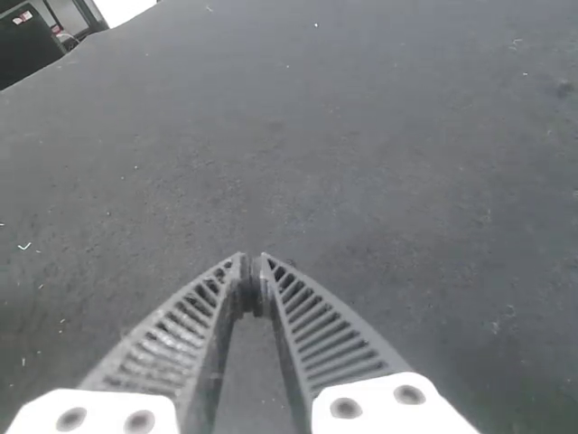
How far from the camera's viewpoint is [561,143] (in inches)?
8.25

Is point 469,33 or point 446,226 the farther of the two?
point 469,33

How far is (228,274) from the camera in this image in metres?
0.13

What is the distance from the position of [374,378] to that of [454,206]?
0.14 meters

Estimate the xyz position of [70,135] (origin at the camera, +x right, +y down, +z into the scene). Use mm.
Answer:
(-179, -65, 323)

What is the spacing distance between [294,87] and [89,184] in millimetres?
159

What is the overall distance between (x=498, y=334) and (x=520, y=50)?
18.4 cm

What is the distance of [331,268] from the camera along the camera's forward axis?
20.2cm

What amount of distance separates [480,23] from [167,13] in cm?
28.6

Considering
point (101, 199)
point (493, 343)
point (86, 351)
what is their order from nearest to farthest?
point (493, 343)
point (86, 351)
point (101, 199)

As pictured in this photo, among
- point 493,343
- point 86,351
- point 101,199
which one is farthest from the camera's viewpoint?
point 101,199

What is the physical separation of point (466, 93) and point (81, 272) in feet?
0.83

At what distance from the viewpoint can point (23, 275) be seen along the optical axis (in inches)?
9.94

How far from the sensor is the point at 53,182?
0.971 ft

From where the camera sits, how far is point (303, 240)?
21.6cm

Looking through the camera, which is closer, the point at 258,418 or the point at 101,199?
the point at 258,418

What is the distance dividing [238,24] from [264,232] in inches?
8.61

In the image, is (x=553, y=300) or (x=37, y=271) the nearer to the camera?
(x=553, y=300)

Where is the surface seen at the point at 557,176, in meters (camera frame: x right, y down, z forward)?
(0.127, -0.020, 0.199)

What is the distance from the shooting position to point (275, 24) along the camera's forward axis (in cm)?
34.0

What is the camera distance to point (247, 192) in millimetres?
245

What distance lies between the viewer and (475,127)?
22.9 centimetres

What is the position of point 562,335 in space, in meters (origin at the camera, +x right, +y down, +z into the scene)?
(0.104, 0.047, 0.161)
